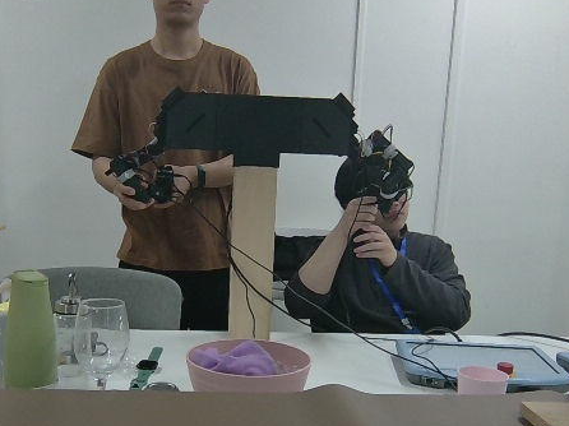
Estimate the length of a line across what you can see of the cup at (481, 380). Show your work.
Physical size: about 7.3 cm
Edges: (457, 380), (507, 380)
Apparent size = 507 - 457 = 50 px
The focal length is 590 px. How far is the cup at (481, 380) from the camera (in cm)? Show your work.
Distance from the camera = focal length * physical size / apparent size = 590 * 7.3 / 50 = 86.1 cm
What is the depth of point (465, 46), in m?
2.529
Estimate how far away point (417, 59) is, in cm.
252.5
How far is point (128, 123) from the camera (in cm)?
160.9
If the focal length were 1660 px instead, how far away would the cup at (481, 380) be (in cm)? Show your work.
Distance from the camera = focal length * physical size / apparent size = 1660 * 7.3 / 50 = 242.4 cm
